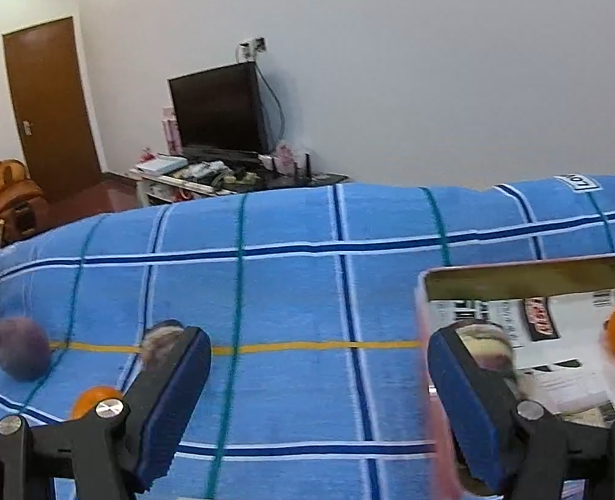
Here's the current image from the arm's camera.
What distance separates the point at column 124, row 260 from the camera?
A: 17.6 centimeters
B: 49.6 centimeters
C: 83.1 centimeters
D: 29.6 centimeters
D
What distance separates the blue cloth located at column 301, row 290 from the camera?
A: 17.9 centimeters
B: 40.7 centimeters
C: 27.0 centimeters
C
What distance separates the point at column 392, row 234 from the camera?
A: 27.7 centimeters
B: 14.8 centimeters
A
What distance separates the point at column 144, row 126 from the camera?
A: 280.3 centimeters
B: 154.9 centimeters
A
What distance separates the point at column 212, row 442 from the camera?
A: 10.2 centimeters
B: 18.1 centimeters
B
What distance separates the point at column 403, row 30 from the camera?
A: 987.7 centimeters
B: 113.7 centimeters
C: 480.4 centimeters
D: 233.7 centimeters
B
